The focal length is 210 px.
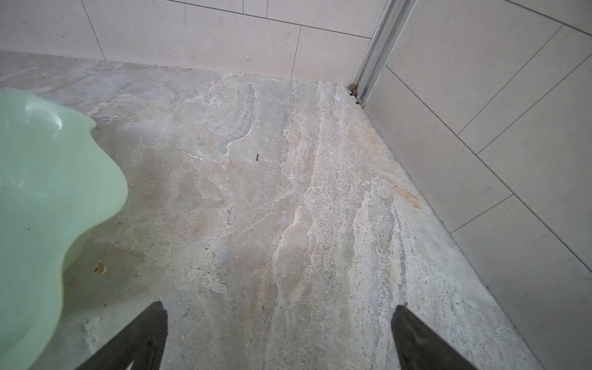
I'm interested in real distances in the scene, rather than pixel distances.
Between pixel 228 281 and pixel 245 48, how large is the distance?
357 mm

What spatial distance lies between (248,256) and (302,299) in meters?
0.055

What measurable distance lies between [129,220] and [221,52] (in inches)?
11.96

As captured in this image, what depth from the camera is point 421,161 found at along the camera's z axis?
0.338 meters

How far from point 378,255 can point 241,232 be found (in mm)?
135

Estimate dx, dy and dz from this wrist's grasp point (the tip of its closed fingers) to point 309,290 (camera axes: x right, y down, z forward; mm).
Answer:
(19, 24, 78)

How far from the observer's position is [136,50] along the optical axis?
12.74 inches

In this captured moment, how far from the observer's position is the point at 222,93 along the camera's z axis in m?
0.312

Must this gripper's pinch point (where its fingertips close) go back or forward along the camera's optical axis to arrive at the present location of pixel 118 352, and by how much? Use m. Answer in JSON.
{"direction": "back", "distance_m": 0.032}

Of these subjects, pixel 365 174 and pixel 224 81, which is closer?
pixel 365 174

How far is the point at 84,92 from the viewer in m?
0.256

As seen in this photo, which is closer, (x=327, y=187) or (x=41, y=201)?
(x=41, y=201)

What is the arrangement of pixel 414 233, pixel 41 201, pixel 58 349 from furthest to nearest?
pixel 414 233 → pixel 41 201 → pixel 58 349

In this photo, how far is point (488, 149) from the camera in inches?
9.99

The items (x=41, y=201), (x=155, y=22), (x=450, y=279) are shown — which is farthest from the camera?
(x=155, y=22)

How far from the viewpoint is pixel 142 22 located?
0.304 m

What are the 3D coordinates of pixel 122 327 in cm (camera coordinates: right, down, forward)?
(-10.7, 8.1, 13.4)

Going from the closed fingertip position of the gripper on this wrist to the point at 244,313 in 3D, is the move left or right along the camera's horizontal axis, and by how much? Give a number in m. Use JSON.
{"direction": "left", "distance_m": 0.031}

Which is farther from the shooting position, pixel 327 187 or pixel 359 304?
pixel 327 187

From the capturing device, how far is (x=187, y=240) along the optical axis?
6.93 inches

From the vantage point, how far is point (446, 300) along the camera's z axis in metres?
0.191

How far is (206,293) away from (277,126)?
21.4 centimetres

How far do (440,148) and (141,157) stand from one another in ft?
1.283

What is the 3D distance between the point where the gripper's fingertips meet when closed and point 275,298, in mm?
75

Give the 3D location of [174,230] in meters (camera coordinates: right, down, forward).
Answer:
(-0.097, 0.029, 0.178)

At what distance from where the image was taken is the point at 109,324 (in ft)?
0.438

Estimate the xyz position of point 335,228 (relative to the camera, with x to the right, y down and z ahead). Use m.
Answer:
(0.049, 0.033, 0.213)
